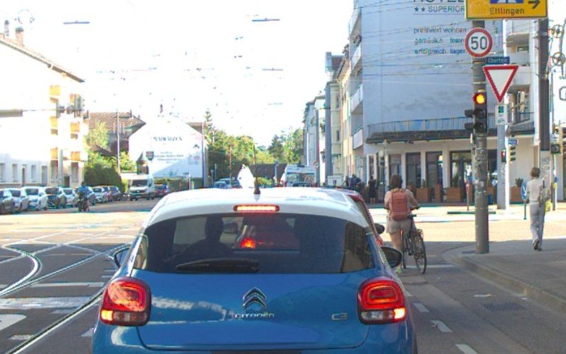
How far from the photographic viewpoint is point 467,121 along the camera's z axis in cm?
7377

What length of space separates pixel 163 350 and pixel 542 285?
1043cm

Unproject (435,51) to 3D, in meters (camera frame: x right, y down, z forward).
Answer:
(9.95, -7.78, 73.75)

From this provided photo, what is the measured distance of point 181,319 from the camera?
5.60 metres

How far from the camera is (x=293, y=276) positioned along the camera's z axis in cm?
566

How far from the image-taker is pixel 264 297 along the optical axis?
5524 mm

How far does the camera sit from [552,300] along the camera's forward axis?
1422 centimetres

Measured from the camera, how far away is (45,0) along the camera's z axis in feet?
170

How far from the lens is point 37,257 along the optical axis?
24219 millimetres

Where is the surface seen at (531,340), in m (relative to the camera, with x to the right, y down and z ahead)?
(2.45, 1.55, 11.10)

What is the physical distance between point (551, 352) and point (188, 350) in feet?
18.5

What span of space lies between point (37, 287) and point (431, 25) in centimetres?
5913

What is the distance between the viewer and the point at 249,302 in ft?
18.4

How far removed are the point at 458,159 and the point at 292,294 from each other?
213ft

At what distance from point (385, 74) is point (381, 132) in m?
3.59

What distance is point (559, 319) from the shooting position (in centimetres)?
1258

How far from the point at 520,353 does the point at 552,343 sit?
23.5 inches

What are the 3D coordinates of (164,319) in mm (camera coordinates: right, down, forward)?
(-576, 664, 5639)
